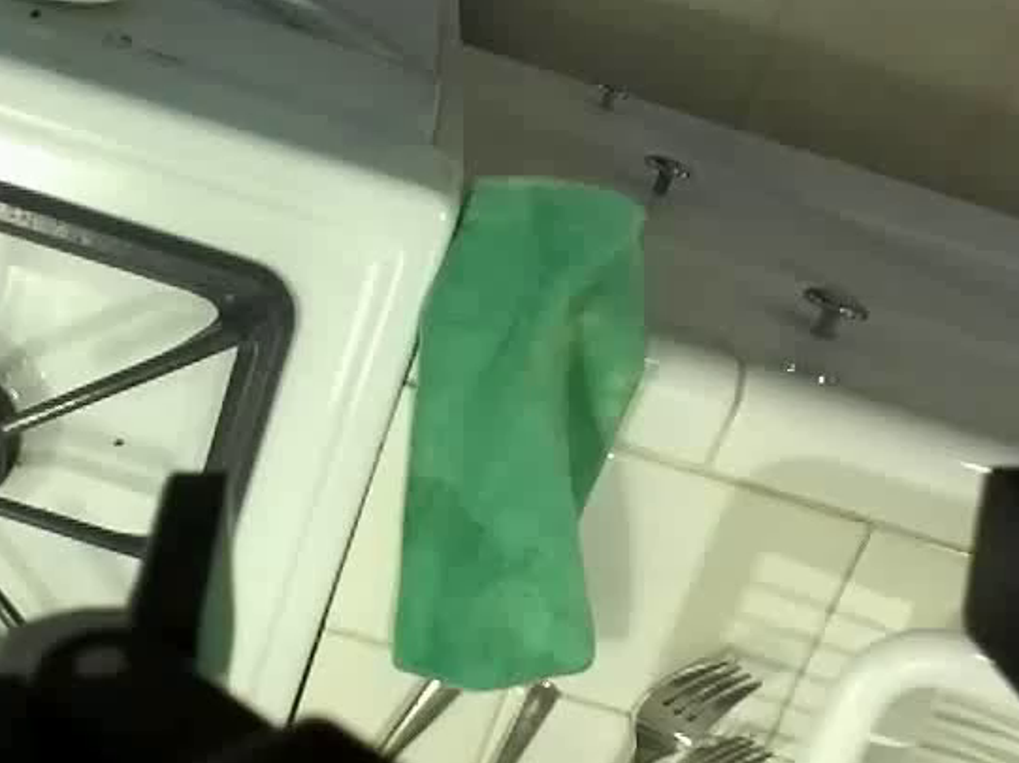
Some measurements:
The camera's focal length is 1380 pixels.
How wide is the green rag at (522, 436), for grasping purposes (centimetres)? My estimate is 7.7 centimetres.
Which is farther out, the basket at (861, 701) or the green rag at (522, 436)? The green rag lies farther out.
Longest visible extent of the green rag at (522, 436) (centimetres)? I make the green rag at (522, 436) about 19.9 centimetres.
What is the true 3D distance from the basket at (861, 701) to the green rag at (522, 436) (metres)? 0.144 metres or so.
